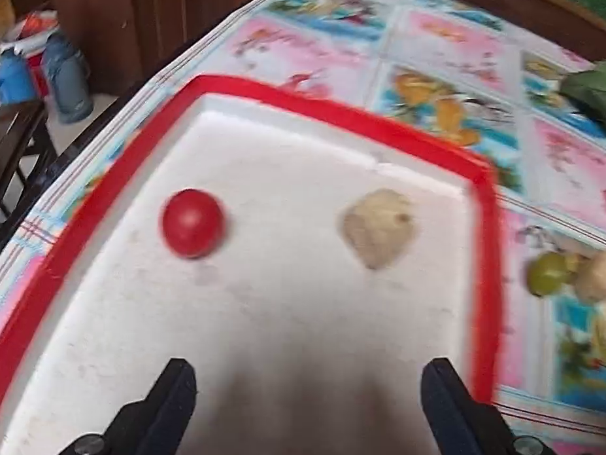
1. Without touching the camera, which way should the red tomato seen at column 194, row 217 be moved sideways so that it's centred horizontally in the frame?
Right
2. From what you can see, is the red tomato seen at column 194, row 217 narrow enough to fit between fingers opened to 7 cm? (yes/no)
Yes
